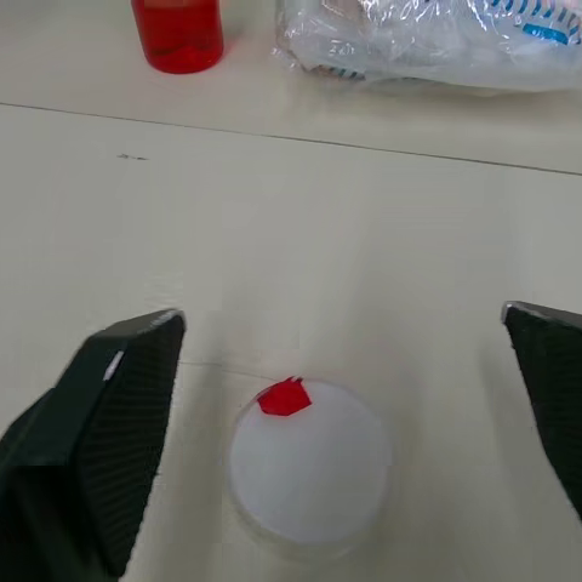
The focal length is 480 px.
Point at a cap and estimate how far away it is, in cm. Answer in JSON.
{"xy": [308, 462], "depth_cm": 10.8}
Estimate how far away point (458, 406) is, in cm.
12.0
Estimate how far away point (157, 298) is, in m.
0.141
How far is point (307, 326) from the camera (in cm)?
13.7
